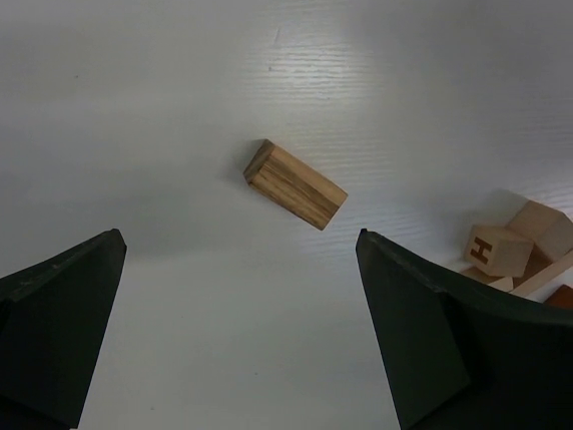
What about the lettered tan cube at [500, 249], within 10 centimeters of the jaw tips?
=> No
